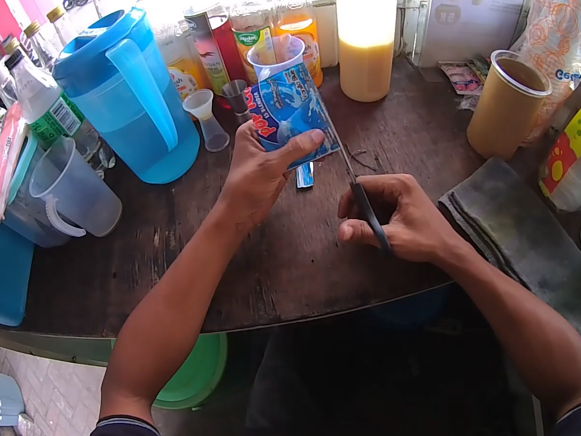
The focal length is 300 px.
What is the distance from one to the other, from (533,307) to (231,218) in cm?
31.3

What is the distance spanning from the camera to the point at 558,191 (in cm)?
28.3

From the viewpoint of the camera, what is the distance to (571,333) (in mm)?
177

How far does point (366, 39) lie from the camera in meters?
0.335

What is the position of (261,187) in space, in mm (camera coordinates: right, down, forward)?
(-26, -28, 274)

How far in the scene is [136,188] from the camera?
0.423 m

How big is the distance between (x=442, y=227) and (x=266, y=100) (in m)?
0.209

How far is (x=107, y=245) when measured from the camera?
1.257 ft

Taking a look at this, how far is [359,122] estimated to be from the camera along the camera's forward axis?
0.414 m

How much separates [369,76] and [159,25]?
1.042 ft

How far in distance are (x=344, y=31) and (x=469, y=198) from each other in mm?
274

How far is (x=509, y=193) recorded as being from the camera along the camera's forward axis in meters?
0.310

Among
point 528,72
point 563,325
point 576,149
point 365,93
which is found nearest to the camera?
point 563,325

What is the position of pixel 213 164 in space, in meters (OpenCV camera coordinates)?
(-0.113, -0.076, 0.420)

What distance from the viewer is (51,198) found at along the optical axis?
0.281 meters

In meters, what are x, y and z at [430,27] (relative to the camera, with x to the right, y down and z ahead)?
(0.226, -0.307, 0.375)

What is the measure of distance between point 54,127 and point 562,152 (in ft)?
2.283

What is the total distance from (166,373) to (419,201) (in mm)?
317

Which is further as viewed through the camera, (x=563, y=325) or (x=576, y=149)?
(x=576, y=149)

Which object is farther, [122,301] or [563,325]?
[122,301]

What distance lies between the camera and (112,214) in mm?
397

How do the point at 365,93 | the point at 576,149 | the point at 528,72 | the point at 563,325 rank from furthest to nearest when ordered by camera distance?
the point at 365,93 → the point at 528,72 → the point at 576,149 → the point at 563,325
